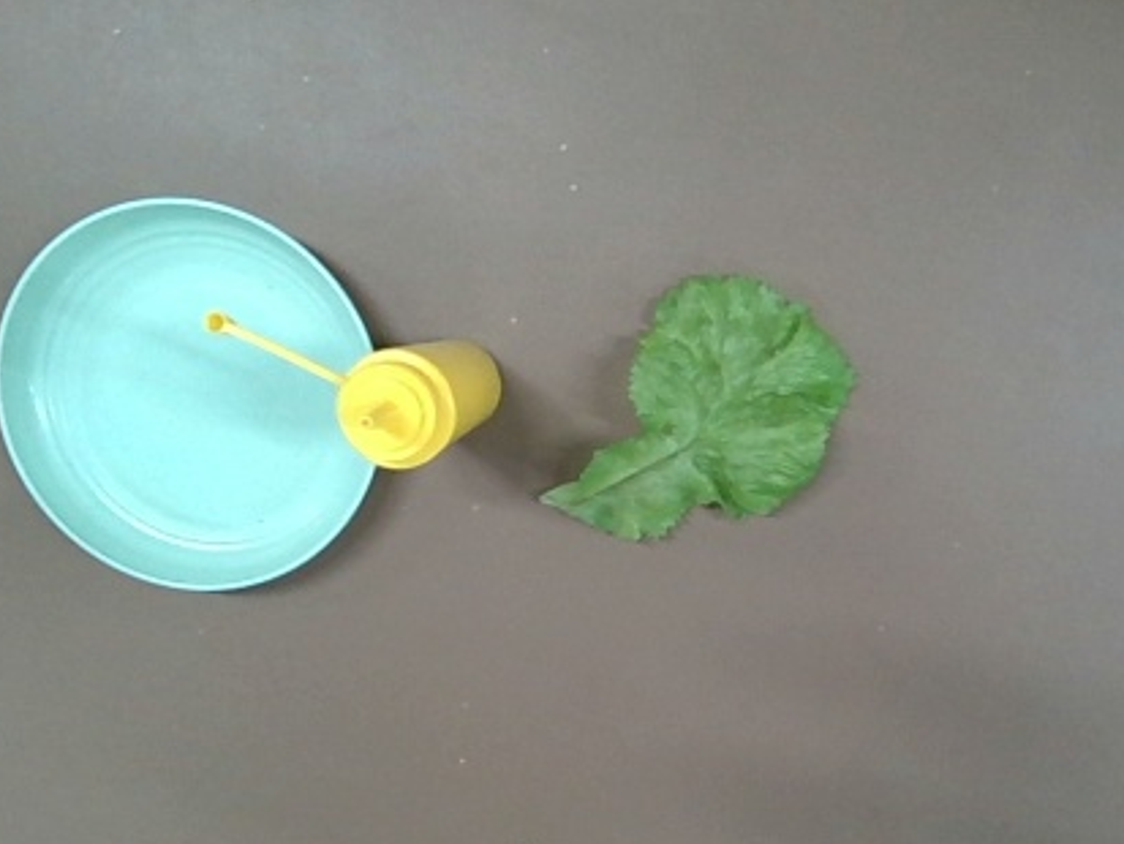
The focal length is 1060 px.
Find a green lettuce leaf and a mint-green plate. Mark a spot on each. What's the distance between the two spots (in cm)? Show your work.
Green lettuce leaf: pixel (744, 385), depth ~ 54.7 cm
Mint-green plate: pixel (186, 456), depth ~ 55.7 cm
Difference in the image plane ~ 29.7 cm
Depth difference = 55.7 - 54.7 = 1.0 cm
Distance = sqrt(difference in the image plane**2 + depth difference**2) = sqrt(29.7**2 + 1.0**2) = 29.7 cm
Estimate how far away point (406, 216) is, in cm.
53.6
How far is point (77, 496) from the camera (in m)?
0.554
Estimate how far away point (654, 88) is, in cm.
52.2
